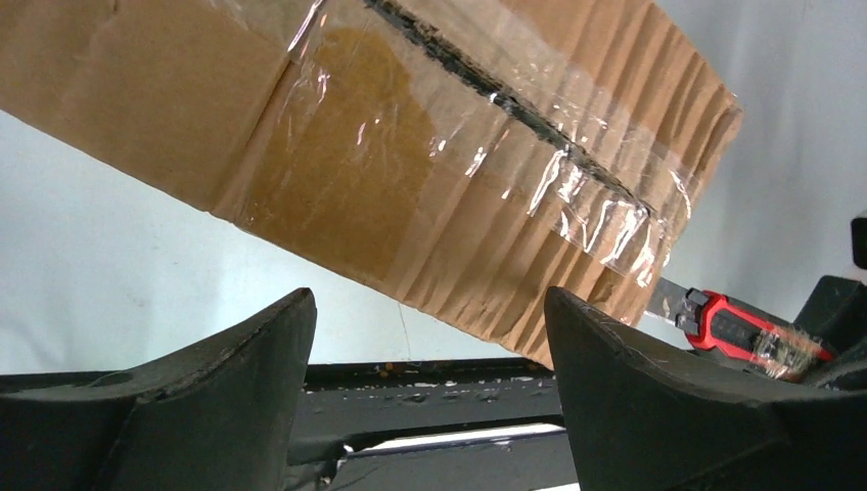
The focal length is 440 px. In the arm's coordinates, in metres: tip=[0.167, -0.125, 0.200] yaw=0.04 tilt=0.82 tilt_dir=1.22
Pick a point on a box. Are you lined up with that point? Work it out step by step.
Box: at (464, 147)
Spot straight below the gripper: (429, 298)
Gap right in the picture ≈ 0.006 m
Gap up in the picture ≈ 0.050 m
Picture right, in the arm's axes = (cos(yaw), sin(yaw)) = (cos(0.04), sin(0.04)) = (0.999, 0.040)
Picture up, in the arm's axes = (-sin(yaw), cos(yaw)) = (-0.040, 0.999)
Move = gap right · picture right + gap up · picture up = 0.006 · (0.999, 0.040) + 0.050 · (-0.040, 0.999) = (0.004, 0.050) m
Target = tip + move = (0.167, -0.125) + (0.004, 0.050) = (0.171, -0.075) m
Distance to move = √(0.004² + 0.050²) = 0.050 m
Lined up (within 0.02 m)? 0.050 ≥ 0.02, so no
